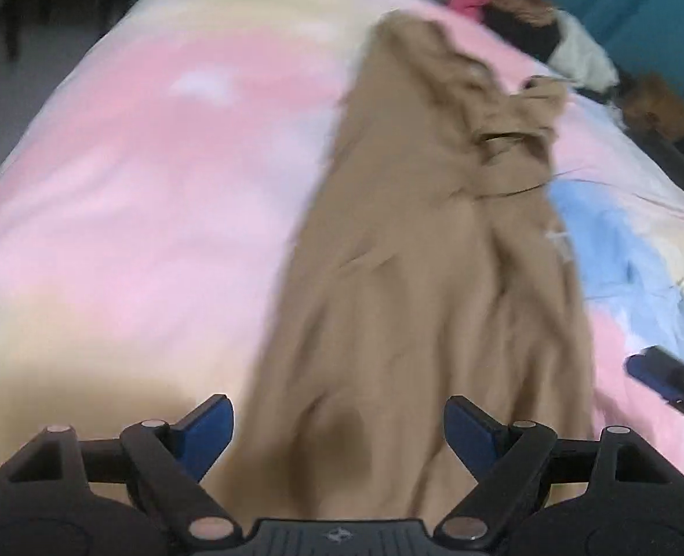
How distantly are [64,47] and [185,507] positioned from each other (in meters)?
1.64

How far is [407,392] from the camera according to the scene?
8.72 inches

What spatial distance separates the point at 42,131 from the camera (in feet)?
0.70

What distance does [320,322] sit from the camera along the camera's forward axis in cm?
22.3

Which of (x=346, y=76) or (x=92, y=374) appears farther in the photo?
(x=346, y=76)

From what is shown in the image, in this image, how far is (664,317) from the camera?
444 millimetres

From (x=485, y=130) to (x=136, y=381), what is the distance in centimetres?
33.1

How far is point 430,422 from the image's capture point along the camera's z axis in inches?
8.63

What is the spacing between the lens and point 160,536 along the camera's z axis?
0.174 ft

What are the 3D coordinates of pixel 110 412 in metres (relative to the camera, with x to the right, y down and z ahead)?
(-0.102, 0.058, 0.163)

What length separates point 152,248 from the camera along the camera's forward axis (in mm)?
212

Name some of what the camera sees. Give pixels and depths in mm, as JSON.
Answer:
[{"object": "tan garment", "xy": [428, 266], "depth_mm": 262}, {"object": "bed", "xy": [115, 197], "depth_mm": 216}]

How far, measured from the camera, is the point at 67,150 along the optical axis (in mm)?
216

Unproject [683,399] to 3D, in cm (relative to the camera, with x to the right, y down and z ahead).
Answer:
(18.0, 6.1, 16.7)

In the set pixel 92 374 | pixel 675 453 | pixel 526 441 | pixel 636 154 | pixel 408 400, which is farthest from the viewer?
pixel 636 154

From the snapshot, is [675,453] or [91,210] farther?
[675,453]

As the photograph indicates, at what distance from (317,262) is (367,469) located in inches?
4.51

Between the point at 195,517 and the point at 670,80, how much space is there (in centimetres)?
228.1
